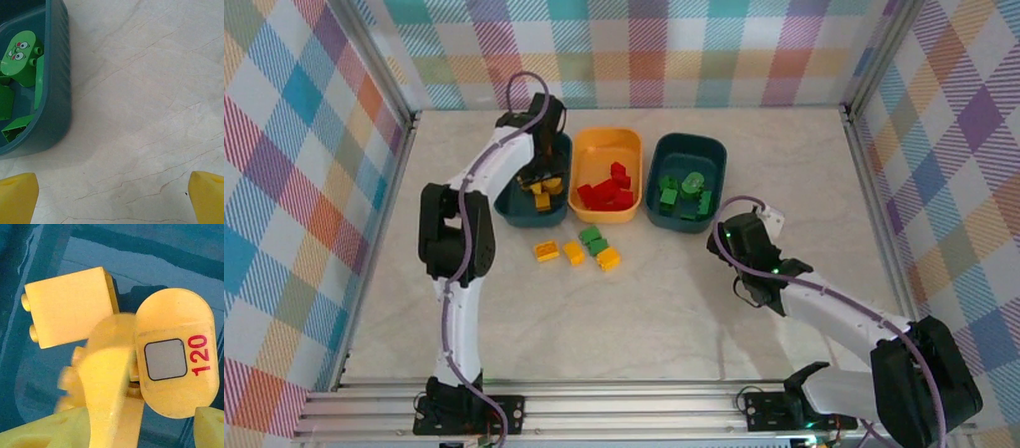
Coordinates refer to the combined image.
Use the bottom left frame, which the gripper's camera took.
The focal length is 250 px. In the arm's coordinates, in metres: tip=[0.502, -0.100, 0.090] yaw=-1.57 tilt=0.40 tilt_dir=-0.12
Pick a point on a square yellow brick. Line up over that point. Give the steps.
Square yellow brick: at (69, 315)
Spot straight below the gripper: (138, 396)
Gap right in the picture ≈ -0.032 m
Gap up in the picture ≈ 0.039 m
Picture right, in the arm's axes = (cos(yaw), sin(yaw)) = (cos(-1.57), sin(-1.57)) = (0.001, -1.000)
Picture up, in the arm's axes = (-sin(yaw), cos(yaw)) = (1.000, 0.001)
Move = gap right · picture right + gap up · picture up = -0.032 · (0.001, -1.000) + 0.039 · (1.000, 0.001) = (0.039, 0.032) m
New position = tip + move = (0.502, -0.100) + (0.039, 0.032) = (0.541, -0.068) m
Distance to move = √(0.039² + 0.032²) = 0.050 m
Already lined up (within 0.02 m)? 0.050 ≥ 0.02, so no
